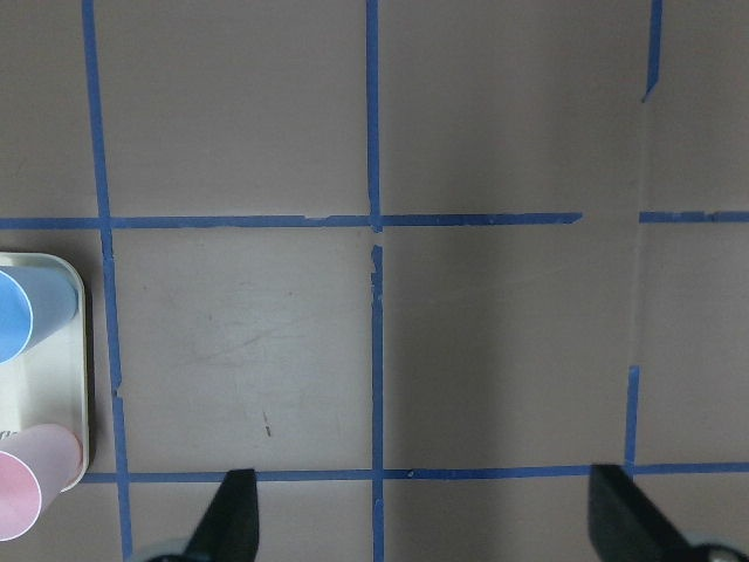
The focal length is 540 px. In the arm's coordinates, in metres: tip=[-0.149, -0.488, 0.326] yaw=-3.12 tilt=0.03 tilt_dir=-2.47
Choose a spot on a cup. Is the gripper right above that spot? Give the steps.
Cup: at (42, 457)
Where the gripper would land: (385, 310)
Offset right in the picture ≈ -0.288 m
Offset up in the picture ≈ -0.106 m
Picture right, in the arm's axes = (cos(yaw), sin(yaw)) = (cos(-3.12), sin(-3.12)) = (-1.000, -0.022)
Picture up, in the arm's axes = (-sin(yaw), cos(yaw)) = (0.022, -1.000)
Move = offset right × picture right + offset up × picture up = -0.288 × (-1.000, -0.022) + (-0.106) × (0.022, -1.000) = (0.286, 0.112) m
Goal = tip + move = (-0.149, -0.488) + (0.286, 0.112) = (0.137, -0.376) m
Length of the move = √(0.286² + 0.112²) = 0.307 m
Lined up (within 0.02 m)? 0.307 ≥ 0.02, so no
